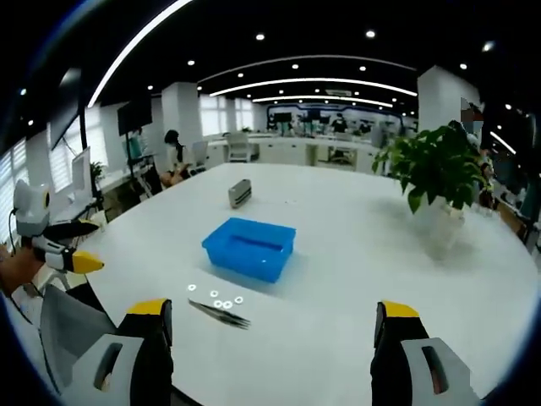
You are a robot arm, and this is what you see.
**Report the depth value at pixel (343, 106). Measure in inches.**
Approx. 180.2 inches

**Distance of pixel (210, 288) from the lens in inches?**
Approx. 12.0 inches

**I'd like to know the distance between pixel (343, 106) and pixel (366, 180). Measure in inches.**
Approx. 207.9 inches

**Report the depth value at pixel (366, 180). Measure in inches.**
Approx. 33.2 inches

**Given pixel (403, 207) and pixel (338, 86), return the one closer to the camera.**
Pixel (403, 207)

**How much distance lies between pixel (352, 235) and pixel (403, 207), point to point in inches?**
Approx. 13.5 inches

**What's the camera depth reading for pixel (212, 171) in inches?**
Approx. 43.8 inches

